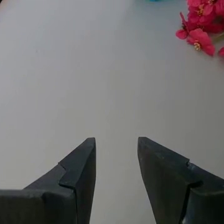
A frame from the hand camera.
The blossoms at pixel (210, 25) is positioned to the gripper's right.
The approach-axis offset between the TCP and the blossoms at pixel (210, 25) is 6 inches.
